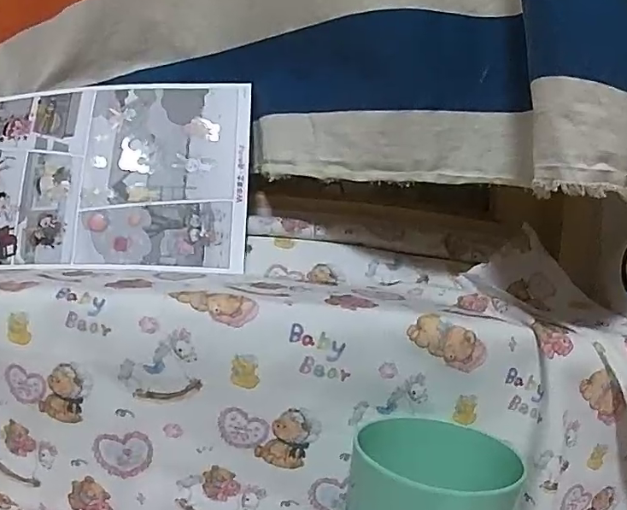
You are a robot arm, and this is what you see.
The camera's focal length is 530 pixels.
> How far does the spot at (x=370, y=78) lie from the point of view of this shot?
Around 32.0 cm.
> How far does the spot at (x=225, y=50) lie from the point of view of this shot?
Around 40.0 cm.
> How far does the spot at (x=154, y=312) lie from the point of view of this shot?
Around 26.9 cm.
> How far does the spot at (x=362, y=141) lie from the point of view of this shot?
Around 32.9 cm.
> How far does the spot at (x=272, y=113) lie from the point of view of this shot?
Around 38.8 cm.
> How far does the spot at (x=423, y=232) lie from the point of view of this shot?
Around 41.4 cm.
